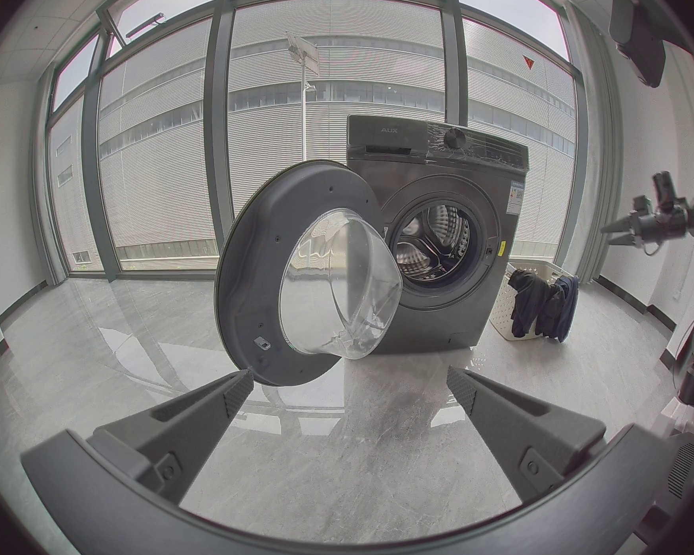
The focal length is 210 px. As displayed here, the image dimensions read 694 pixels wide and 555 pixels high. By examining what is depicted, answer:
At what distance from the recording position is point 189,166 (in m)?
1.07

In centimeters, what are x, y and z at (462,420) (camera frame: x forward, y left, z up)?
(54.6, -38.0, -47.4)

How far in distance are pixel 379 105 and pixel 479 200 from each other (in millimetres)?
944

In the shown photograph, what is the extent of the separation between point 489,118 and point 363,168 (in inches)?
52.24

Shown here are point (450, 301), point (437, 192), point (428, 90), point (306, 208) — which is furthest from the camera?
point (428, 90)

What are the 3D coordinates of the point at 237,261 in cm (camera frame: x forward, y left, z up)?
(23.6, 13.5, 1.9)

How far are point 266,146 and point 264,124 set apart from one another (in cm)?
14.2

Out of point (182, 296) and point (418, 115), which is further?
point (182, 296)

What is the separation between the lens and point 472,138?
1.479 ft

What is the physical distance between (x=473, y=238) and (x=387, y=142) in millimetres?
410

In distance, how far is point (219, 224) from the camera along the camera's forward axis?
1152 millimetres

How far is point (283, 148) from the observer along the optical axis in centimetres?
110.2

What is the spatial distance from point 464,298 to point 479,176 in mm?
426

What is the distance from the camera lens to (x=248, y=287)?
0.798ft

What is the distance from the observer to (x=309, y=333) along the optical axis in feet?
1.11

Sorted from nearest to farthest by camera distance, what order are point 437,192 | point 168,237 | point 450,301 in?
point 437,192 < point 450,301 < point 168,237

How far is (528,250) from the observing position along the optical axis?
4.926ft

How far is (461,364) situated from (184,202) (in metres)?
1.93

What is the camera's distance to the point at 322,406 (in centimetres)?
61.8

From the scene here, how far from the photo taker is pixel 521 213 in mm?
1331

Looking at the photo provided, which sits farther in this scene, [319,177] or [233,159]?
[233,159]

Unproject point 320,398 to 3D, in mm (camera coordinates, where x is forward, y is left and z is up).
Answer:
(648, 90, -417)

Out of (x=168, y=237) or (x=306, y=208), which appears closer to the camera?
(x=306, y=208)
